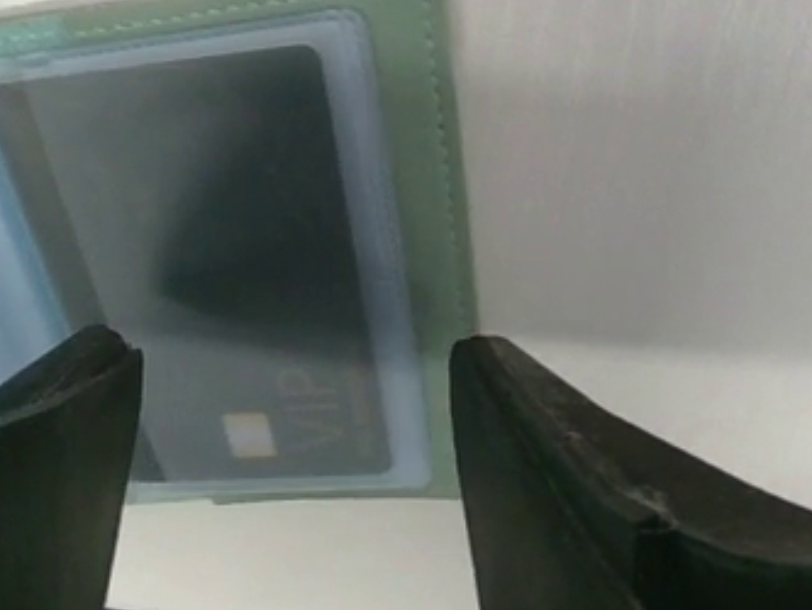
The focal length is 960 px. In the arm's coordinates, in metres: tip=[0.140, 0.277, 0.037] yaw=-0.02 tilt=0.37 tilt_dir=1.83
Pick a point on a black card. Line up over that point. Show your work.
Black card: at (176, 181)
Spot straight below the gripper: (306, 282)
Offset right in the image ≈ -0.022 m
Offset up in the image ≈ 0.019 m
Image right, in the arm's axes = (cos(yaw), sin(yaw)) = (cos(-0.02), sin(-0.02)) = (1.000, -0.020)
Image up, in the arm's axes = (-sin(yaw), cos(yaw)) = (0.020, 1.000)
Move = offset right * image right + offset up * image up = -0.022 * (1.000, -0.020) + 0.019 * (0.020, 1.000) = (-0.022, 0.019) m
Goal = tip + move = (0.140, 0.277) + (-0.022, 0.019) = (0.118, 0.296) m
Distance to move = sqrt((-0.022)^2 + 0.019^2) = 0.029 m
Lined up already (within 0.02 m)? 0.029 >= 0.02, so no
